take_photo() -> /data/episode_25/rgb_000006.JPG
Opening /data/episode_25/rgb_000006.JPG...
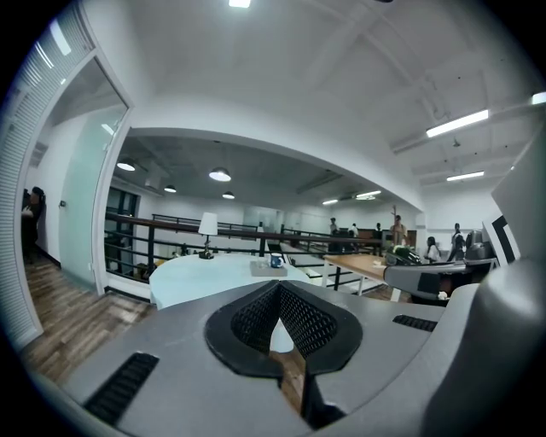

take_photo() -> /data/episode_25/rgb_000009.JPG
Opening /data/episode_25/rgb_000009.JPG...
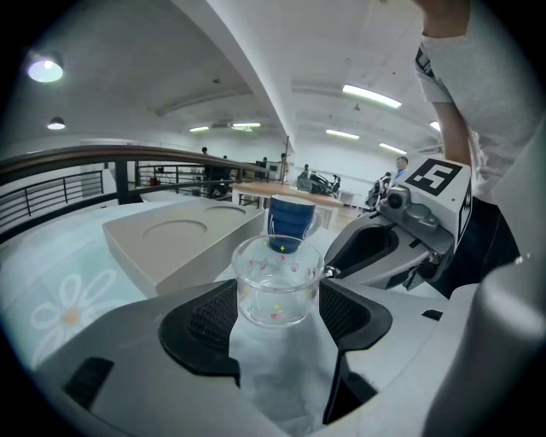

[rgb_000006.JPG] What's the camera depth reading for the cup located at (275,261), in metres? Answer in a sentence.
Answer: From where the picture was taken, the cup located at (275,261) is about 0.82 metres away.
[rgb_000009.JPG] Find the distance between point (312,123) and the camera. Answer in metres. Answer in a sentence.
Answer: The picture puts point (312,123) at a depth of 4.32 metres.
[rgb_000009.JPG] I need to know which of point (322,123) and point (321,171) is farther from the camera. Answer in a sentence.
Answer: Between point (322,123) and point (321,171), the object deeper in the scene is point (321,171).
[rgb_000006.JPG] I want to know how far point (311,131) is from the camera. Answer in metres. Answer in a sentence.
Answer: The camera's distance to point (311,131) comes out to 1.73 metres.
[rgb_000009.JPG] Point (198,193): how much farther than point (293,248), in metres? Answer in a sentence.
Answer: Seen from the camera, point (198,193) lies further off than point (293,248) by about 3.22 metres.
